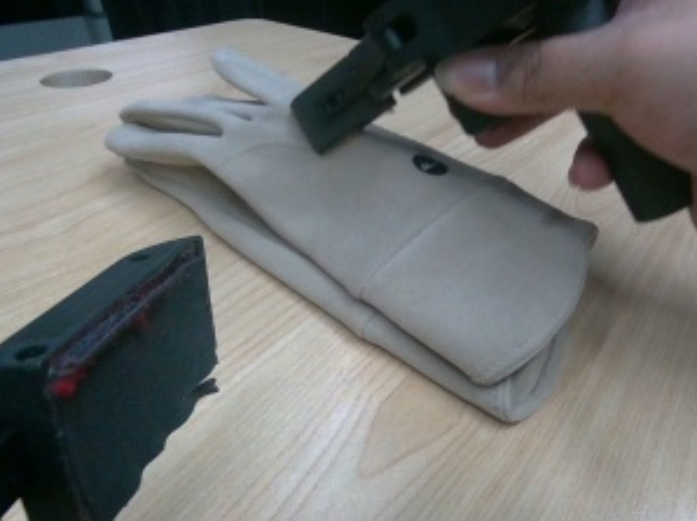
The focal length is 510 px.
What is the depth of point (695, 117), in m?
0.13
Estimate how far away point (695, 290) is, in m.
0.21
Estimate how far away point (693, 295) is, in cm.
21.1
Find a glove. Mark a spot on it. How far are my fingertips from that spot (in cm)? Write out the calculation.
Where the fingertips would meet: at (455, 274), depth ≈ 11.4 cm
Glove: at (384, 230), depth ≈ 18.3 cm
Ahead = object depth − fingertip depth = 18.3 − 11.4 = 6.9 cm
Right of the fingertips ≈ -1.9 cm
Down from the fingertips ≈ -1.1 cm
Total distance = √(ahead² + right² + down²) = √(6.9² + (-1.9)² + (-1.1)²) = 7.2 cm
